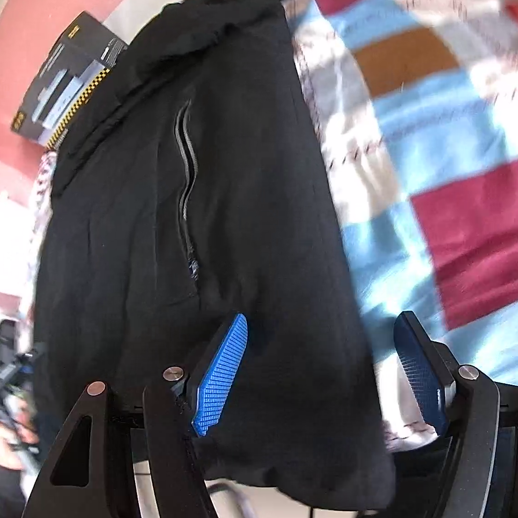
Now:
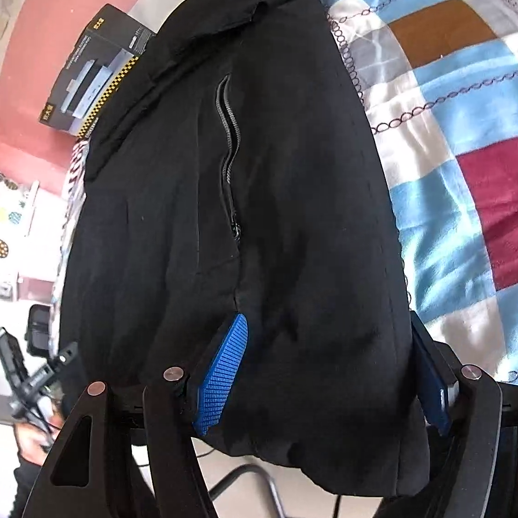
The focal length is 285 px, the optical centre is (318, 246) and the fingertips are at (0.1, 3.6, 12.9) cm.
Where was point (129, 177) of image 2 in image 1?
[93, 197]
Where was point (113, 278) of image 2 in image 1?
[78, 302]
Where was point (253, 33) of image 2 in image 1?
[217, 56]
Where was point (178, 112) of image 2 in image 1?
[141, 134]
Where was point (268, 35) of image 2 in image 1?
[231, 60]
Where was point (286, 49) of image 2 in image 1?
[247, 76]
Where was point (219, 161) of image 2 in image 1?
[176, 192]
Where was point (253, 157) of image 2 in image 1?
[210, 191]
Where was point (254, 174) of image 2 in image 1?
[212, 210]
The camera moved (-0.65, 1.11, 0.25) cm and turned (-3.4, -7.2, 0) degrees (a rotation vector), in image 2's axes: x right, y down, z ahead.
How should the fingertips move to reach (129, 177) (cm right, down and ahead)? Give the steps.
Match in image 1: (93, 197)
Lens distortion: too large to triangulate
Estimated depth ≈ 25.5 cm
Right of the camera ≈ -20.7 cm
Down from the camera ≈ -7.5 cm
Offset = (right, down, depth) - fingertips = (-20.7, -7.5, 25.5) - (0.1, 3.6, 12.9) = (-20.8, -11.1, 12.6) cm
Would closing now pinch that exact spot? no
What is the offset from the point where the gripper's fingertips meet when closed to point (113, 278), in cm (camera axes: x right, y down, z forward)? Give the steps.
Match in image 1: (78, 302)
Lens distortion: too large to triangulate
Estimated depth ≈ 20.7 cm
Right of the camera ≈ -18.5 cm
Down from the camera ≈ 2.9 cm
Offset = (right, down, depth) - fingertips = (-18.5, 2.9, 20.7) - (0.1, 3.6, 12.9) = (-18.6, -0.7, 7.8) cm
Would closing now pinch that exact spot? no
